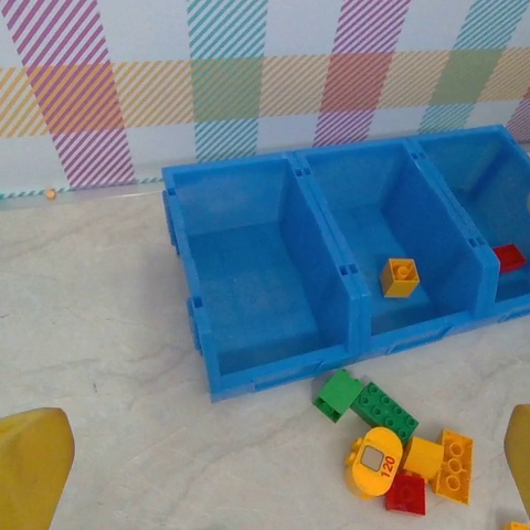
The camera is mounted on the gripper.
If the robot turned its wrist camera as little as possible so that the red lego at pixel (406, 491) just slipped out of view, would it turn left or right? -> left
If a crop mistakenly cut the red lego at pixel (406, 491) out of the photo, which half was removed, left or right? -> right
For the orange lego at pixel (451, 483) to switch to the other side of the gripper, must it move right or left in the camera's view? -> left
